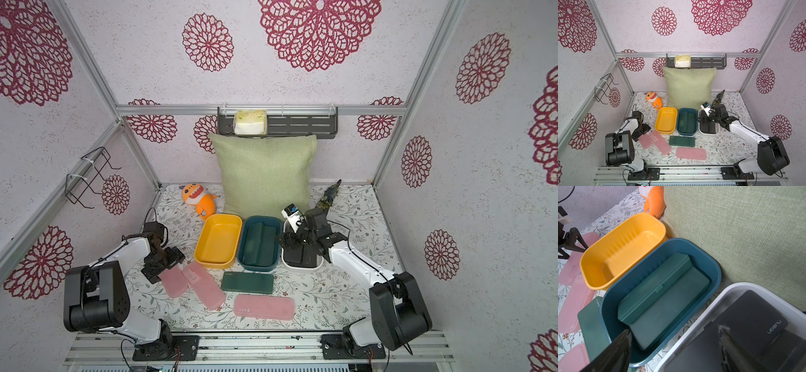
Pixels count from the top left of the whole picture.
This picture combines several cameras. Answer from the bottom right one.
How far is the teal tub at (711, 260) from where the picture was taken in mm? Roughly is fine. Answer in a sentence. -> It's about 218mm away.
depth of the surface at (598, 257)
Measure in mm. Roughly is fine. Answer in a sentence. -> The camera is 316mm from the surface at (598, 257).
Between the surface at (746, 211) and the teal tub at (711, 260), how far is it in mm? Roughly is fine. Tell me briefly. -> Looks like 95mm.
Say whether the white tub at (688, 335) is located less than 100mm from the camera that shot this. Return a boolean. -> false
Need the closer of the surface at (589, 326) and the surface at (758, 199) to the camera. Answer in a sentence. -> Pretty sure it's the surface at (758, 199).
